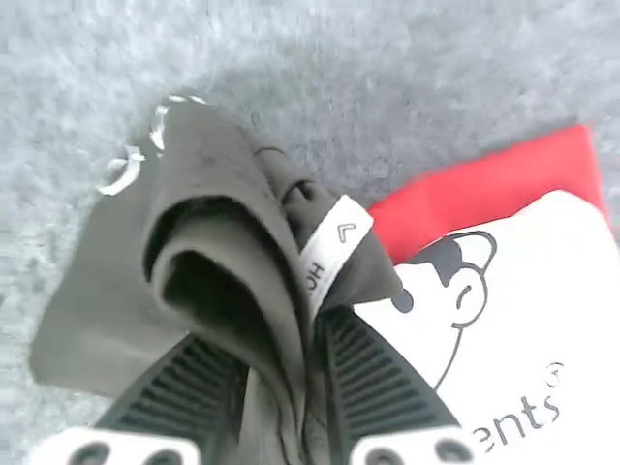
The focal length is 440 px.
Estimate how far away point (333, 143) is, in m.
0.236
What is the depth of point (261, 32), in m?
0.233
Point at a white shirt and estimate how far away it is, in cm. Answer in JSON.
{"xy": [513, 321], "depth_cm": 19.1}
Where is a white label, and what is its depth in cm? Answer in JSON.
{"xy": [328, 243], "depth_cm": 12.1}
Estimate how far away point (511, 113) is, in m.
0.244
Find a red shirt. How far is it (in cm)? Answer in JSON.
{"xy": [483, 183], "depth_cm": 22.2}
